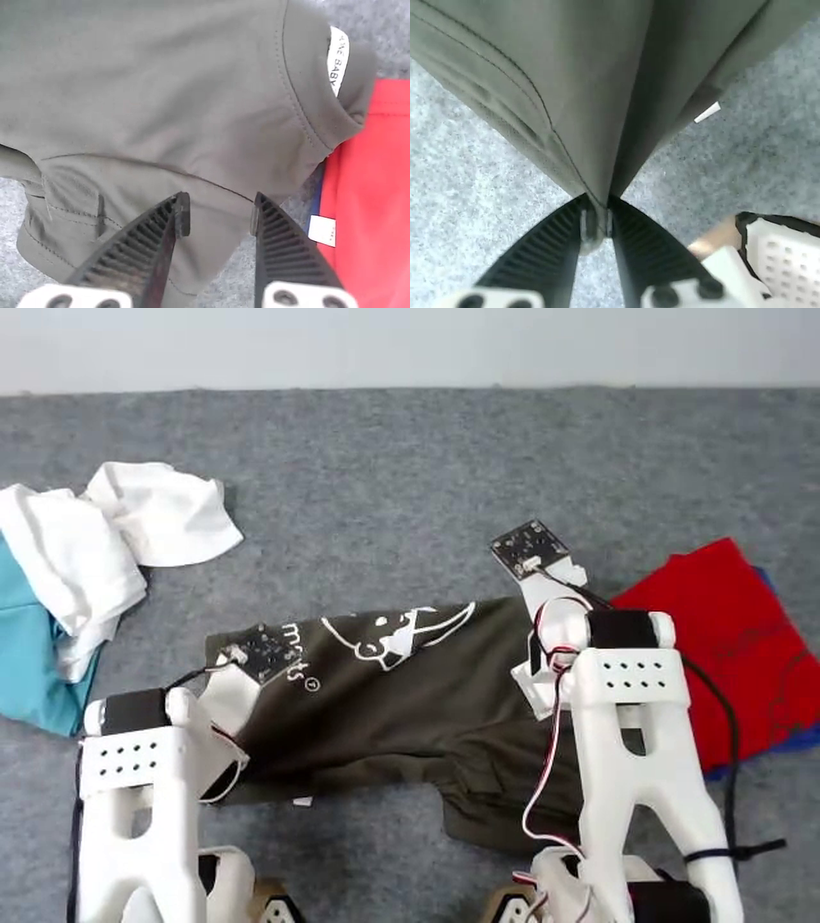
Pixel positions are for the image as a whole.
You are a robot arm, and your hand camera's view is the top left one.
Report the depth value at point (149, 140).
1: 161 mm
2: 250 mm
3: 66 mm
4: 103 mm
1
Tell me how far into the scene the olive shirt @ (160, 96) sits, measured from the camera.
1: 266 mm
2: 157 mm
2
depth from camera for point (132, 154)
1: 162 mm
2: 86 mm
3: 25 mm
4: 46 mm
1
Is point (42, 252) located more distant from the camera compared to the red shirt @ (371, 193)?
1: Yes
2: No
1
